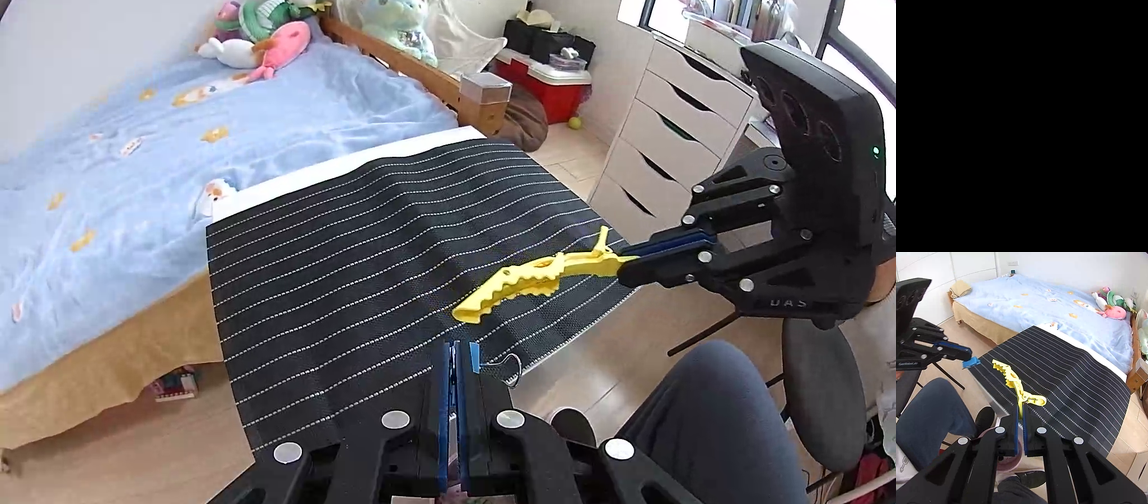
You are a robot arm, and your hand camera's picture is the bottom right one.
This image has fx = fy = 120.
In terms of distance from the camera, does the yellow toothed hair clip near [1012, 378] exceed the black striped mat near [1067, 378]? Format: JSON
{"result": false}
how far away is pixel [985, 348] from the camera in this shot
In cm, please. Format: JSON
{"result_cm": 108}
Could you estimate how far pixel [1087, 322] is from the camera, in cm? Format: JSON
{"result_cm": 62}
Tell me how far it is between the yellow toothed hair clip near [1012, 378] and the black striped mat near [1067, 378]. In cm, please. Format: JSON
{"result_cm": 19}
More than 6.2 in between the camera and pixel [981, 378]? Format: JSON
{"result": true}
